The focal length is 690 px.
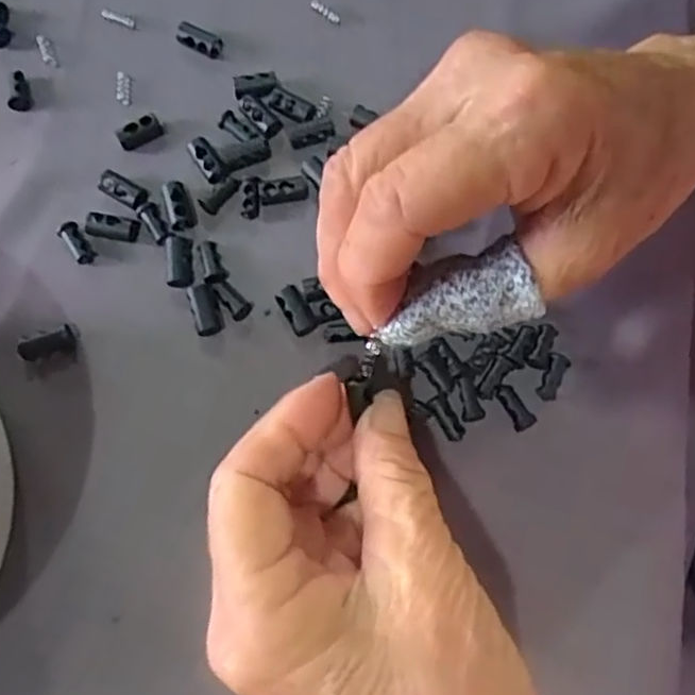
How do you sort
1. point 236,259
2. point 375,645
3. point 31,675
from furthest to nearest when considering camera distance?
point 236,259 > point 31,675 > point 375,645

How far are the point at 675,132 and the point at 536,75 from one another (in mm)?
51

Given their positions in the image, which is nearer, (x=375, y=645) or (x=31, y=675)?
(x=375, y=645)

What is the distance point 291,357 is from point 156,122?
111 millimetres

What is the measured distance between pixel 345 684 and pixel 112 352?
0.15 meters

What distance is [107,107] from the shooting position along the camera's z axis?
0.28 metres

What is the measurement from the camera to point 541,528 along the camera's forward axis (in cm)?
23.7

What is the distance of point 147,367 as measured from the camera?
0.26m

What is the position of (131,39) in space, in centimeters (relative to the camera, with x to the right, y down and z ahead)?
(-9.3, -13.2, 29.6)

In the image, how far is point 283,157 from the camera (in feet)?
0.93

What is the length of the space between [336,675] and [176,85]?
9.36 inches

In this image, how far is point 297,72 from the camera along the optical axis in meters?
0.29

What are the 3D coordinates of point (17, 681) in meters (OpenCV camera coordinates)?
(-0.106, 0.107, 0.225)

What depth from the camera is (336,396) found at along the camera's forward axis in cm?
20.2

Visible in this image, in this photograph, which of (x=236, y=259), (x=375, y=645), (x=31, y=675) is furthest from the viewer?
(x=236, y=259)

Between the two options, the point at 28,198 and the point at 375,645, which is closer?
the point at 375,645

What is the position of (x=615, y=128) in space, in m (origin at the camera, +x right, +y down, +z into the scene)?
(0.064, -0.052, 0.164)

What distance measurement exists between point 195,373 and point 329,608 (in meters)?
0.12

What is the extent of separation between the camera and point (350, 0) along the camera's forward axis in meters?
0.30

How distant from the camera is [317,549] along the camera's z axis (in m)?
0.21

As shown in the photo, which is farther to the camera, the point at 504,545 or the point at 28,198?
the point at 28,198

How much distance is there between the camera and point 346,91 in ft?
0.95

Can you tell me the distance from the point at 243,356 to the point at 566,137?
0.15 m
